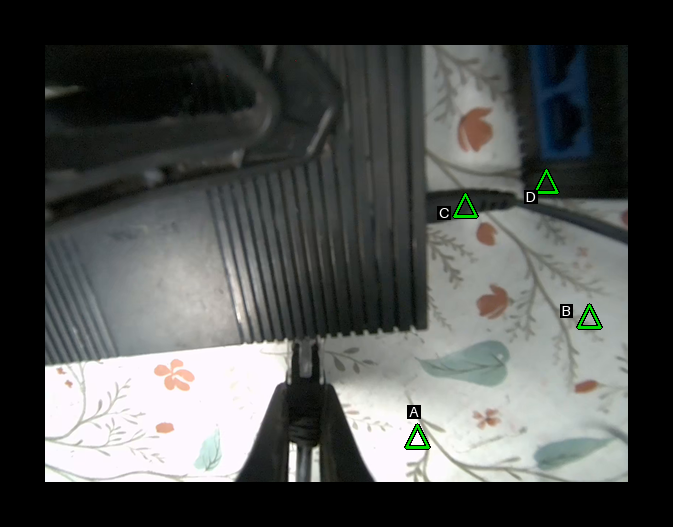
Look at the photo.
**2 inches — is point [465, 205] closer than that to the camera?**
no

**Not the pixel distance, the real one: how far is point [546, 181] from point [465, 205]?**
around 1.0 inches

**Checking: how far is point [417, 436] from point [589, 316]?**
around 3.0 inches

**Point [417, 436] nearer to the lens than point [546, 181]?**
no

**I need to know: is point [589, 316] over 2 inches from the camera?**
yes

